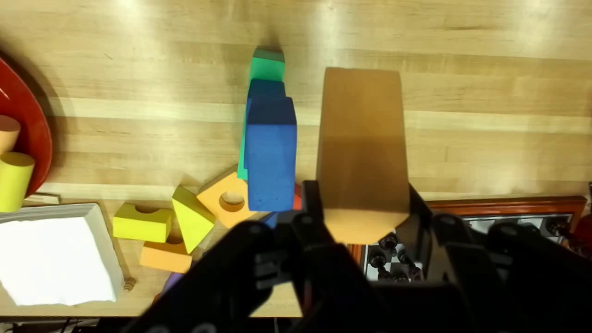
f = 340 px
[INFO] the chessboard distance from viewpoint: 55 centimeters
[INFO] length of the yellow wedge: 8 centimeters
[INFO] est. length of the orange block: 9 centimeters
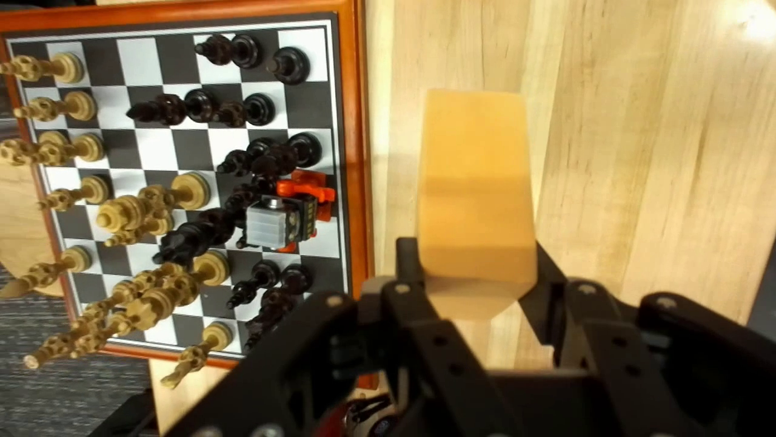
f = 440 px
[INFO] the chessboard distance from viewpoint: 39 centimeters
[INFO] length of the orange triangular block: 9 centimeters
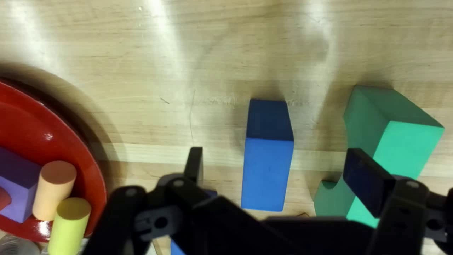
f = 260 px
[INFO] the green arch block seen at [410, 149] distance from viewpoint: 18 centimeters
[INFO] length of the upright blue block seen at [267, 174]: 10 centimeters
